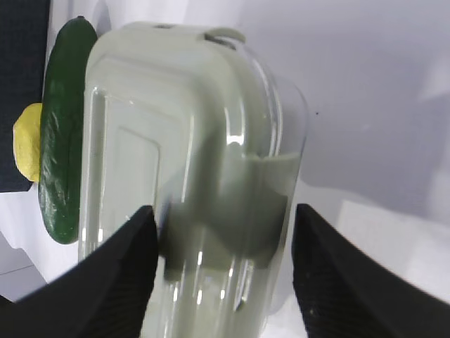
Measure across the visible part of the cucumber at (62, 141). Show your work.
Real size ≈ 17.0 cm
Edges: (53, 238), (74, 18)
Size in the image = sqrt((74 - 53)^2 + (238 - 18)^2) = 221 px
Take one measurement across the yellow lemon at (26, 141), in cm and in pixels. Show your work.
Real size ≈ 5.9 cm
Edges: (25, 176), (28, 106)
Size in the image = sqrt((28 - 25)^2 + (176 - 106)^2) = 70 px
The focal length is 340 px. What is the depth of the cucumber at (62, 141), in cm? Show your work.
Depth = focal length * real size / size in the image = 340 * 17.0 / 221 = 26.2 cm
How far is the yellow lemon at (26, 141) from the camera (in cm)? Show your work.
Depth = focal length * real size / size in the image = 340 * 5.9 / 70 = 28.7 cm
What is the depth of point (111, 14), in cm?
24.7
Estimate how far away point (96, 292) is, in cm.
7.0
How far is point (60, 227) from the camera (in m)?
0.272
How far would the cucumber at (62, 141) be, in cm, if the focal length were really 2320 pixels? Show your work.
Depth = focal length * real size / size in the image = 2320 * 17.0 / 221 = 178.5 cm
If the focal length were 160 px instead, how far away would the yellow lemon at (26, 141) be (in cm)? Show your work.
Depth = focal length * real size / size in the image = 160 * 5.9 / 70 = 13.5 cm
